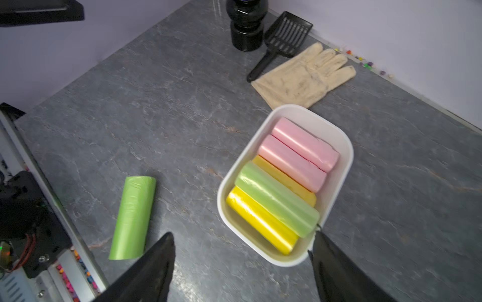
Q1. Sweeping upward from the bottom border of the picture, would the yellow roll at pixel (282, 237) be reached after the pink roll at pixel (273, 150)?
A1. no

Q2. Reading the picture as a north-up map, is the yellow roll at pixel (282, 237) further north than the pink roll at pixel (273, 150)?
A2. no

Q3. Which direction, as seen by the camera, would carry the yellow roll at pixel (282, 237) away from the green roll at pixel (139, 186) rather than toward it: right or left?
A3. right

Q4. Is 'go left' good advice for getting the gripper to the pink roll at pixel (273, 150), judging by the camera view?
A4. no

